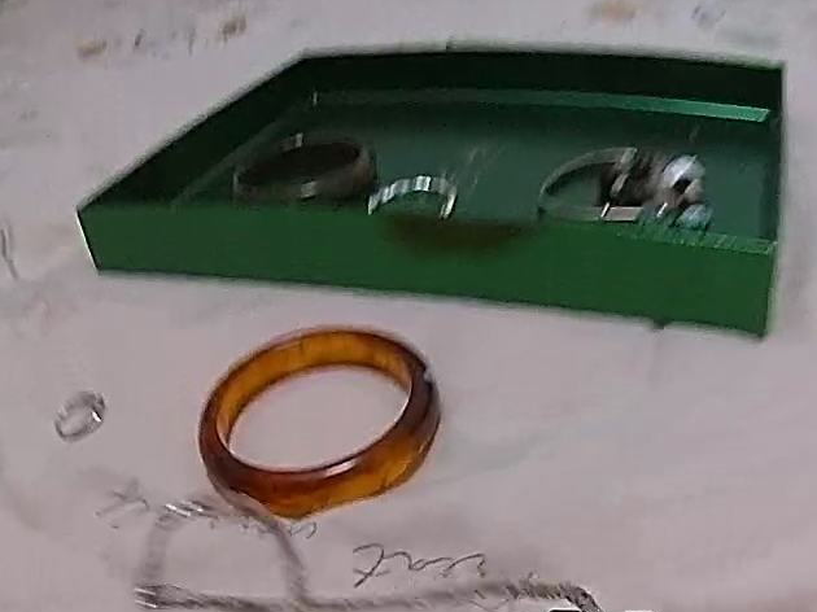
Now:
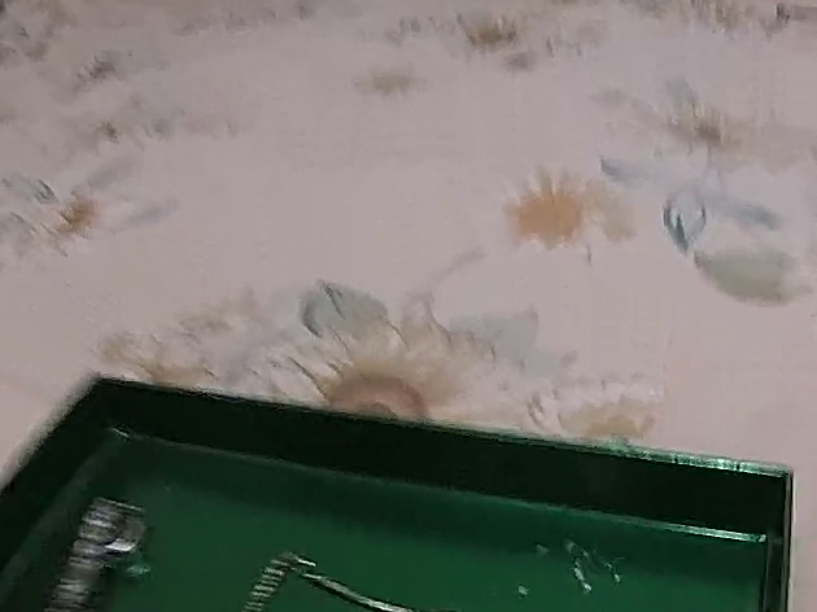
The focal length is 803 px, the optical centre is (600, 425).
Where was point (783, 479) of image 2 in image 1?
[779, 69]
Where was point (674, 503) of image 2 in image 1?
[714, 93]
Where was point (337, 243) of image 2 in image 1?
[460, 26]
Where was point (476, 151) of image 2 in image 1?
out of view
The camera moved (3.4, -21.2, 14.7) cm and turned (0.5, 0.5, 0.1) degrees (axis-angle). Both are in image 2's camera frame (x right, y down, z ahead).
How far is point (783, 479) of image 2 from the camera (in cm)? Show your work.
Match in image 1: (779, 69)
Lens distortion: too large to triangulate
Depth ≈ 26.3 cm
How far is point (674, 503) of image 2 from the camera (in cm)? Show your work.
Match in image 1: (714, 93)
Lens distortion: too large to triangulate
Depth ≈ 28.1 cm
